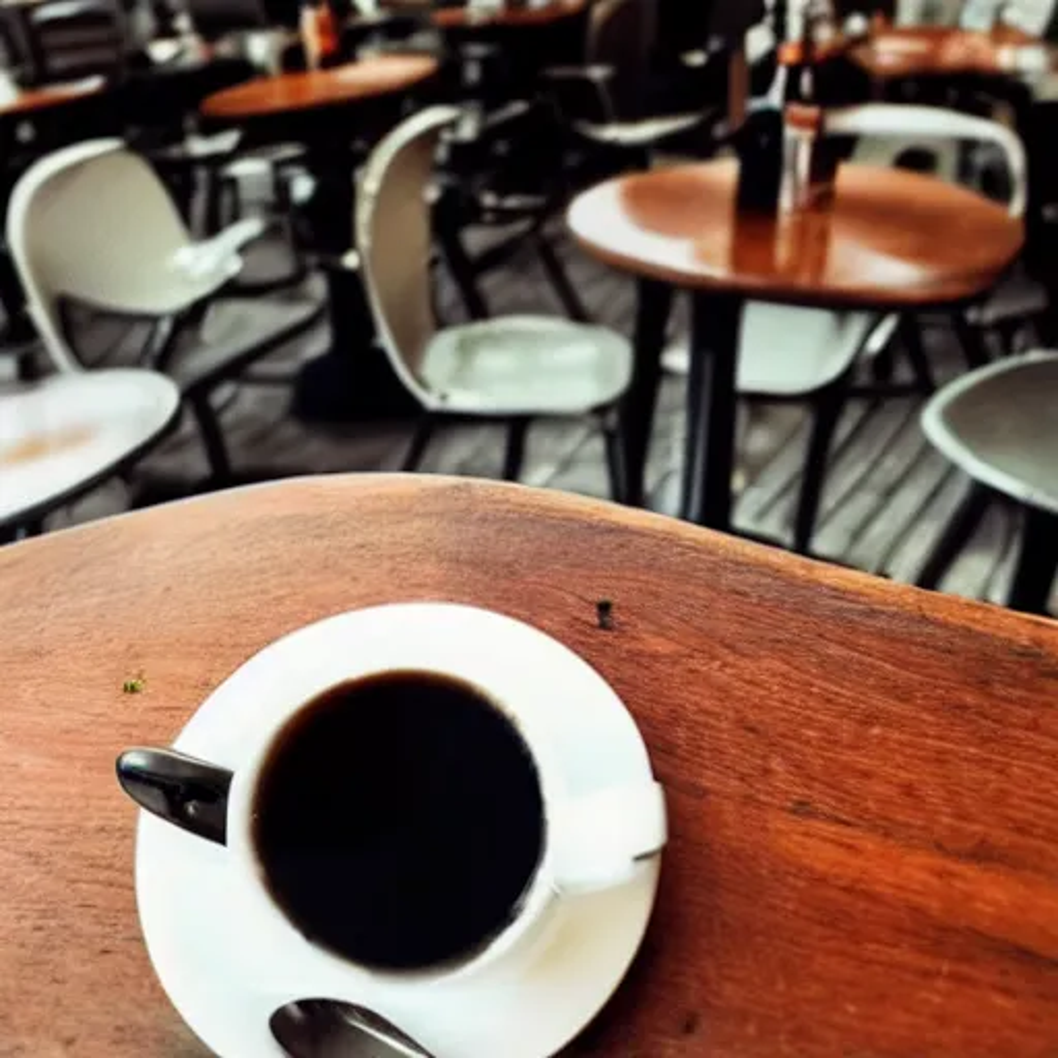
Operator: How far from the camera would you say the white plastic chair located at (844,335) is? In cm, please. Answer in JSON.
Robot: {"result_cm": 293.5}
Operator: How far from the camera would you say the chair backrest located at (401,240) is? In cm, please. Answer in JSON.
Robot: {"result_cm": 279.3}
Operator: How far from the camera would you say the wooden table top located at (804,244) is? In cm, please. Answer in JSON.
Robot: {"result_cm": 235.7}
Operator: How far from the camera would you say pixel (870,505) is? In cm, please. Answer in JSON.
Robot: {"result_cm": 355.6}
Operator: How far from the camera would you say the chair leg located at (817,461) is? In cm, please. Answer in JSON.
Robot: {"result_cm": 306.8}
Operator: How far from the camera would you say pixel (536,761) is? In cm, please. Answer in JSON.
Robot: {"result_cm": 136.8}
